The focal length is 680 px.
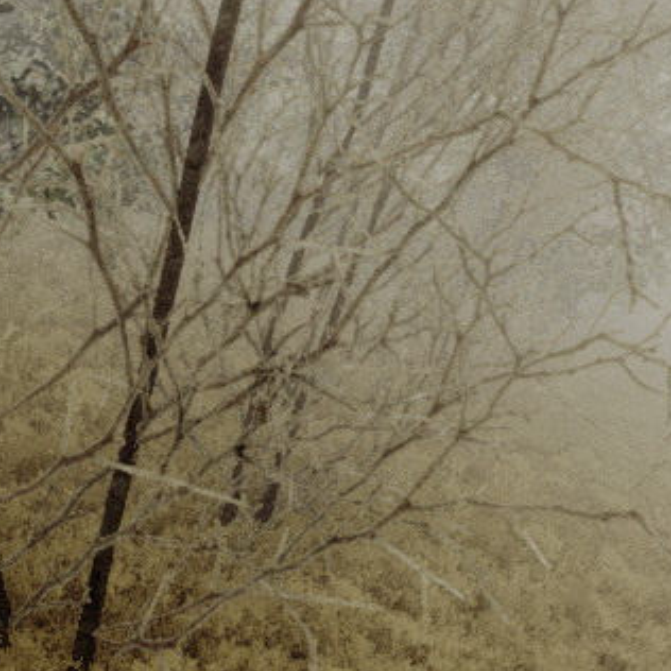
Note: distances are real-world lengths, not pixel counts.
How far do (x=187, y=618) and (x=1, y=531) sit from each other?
2.19 meters

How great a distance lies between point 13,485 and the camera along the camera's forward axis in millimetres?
6532

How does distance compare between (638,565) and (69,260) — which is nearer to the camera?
(638,565)

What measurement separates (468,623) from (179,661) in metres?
3.59

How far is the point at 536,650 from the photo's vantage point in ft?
20.1

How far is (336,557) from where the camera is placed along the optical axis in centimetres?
699

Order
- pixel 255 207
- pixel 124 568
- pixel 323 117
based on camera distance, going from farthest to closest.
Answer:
1. pixel 255 207
2. pixel 124 568
3. pixel 323 117

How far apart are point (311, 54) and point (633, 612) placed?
7538 millimetres

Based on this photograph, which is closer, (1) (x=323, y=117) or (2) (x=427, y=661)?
(1) (x=323, y=117)

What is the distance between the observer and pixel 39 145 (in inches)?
134

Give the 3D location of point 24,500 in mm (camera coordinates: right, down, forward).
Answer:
(-2967, 1586, 6207)

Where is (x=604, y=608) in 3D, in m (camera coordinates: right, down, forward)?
(2.92, 3.01, 7.29)

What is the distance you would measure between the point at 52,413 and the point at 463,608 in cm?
564

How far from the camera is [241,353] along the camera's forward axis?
41.6 feet

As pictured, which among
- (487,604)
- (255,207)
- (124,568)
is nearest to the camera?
(124,568)

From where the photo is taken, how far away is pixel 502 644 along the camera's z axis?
21.6ft

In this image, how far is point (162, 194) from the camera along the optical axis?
3.54m

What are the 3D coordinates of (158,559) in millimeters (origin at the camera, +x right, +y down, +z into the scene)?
(-1532, 1946, 5615)

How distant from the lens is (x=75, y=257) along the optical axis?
49.7ft

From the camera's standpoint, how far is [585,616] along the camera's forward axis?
7.15m

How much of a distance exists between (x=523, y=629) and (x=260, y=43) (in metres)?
5.94

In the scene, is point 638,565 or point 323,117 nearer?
point 323,117
